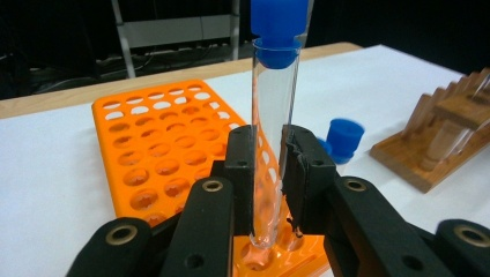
The wooden holder located at (x=444, y=135) is fixed in place; which horizontal direction should the blue cap located at (x=346, y=132) be shifted to reach it?

Right.

The wooden holder located at (x=444, y=135) stays put; to reach it, must the blue cap located at (x=346, y=132) move farther from the camera or closer to it?

Farther.

